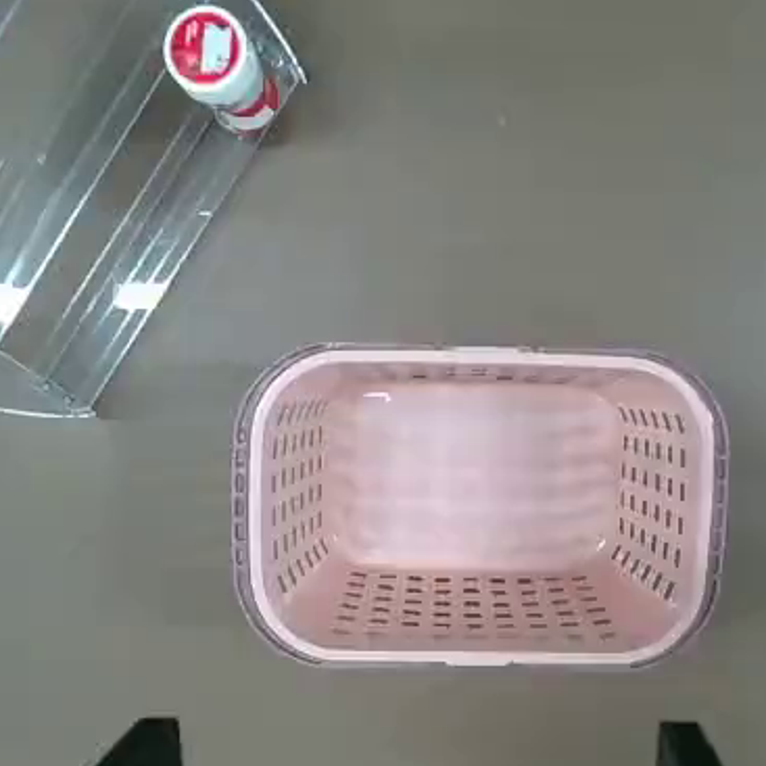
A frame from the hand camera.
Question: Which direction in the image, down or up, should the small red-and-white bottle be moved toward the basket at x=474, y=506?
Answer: down

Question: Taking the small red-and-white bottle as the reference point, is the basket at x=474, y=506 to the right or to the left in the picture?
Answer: right

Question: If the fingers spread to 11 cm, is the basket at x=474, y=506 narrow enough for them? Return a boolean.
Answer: false

